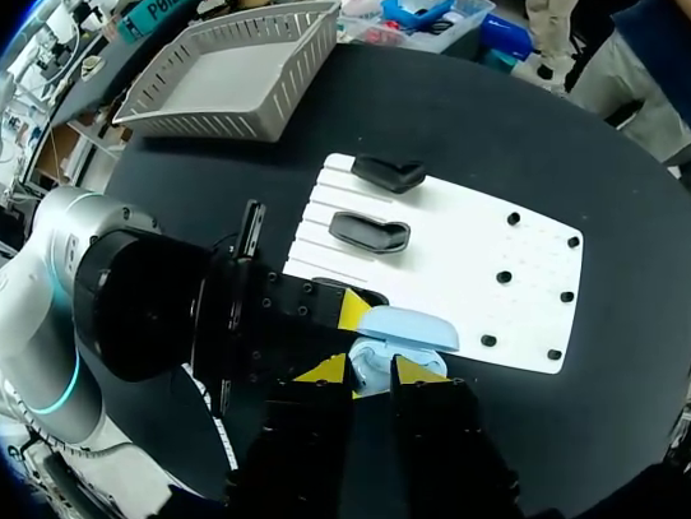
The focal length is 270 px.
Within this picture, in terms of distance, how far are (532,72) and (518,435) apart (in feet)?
6.369

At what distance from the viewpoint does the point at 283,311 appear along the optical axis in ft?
0.456

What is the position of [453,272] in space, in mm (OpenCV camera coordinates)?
(97, 12, 230)

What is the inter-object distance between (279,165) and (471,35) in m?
0.652

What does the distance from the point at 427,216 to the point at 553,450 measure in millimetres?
316

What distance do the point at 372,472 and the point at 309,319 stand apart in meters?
0.206

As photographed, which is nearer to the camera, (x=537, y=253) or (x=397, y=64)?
(x=537, y=253)

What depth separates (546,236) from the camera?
0.220 metres

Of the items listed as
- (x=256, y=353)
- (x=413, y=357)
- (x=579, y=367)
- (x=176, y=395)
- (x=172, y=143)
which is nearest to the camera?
(x=413, y=357)

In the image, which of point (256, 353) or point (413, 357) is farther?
point (256, 353)

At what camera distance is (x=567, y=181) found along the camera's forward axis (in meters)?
0.234

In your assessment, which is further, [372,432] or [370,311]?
[372,432]

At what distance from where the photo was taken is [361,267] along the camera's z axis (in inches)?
9.59

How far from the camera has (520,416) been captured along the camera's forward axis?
0.198m

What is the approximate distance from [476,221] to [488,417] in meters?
0.199

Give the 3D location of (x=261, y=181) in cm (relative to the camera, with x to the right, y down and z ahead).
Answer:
(-9.6, -8.7, 28.6)

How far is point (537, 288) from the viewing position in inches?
8.39

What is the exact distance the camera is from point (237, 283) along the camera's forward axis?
0.138 metres

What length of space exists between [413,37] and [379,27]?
104 millimetres

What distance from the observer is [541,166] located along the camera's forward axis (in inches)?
9.56

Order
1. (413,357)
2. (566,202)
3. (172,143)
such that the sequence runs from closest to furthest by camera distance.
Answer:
1. (413,357)
2. (566,202)
3. (172,143)

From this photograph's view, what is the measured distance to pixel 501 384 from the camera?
21.0cm

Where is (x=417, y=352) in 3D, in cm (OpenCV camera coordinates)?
(3.0, 4.0, 10.8)
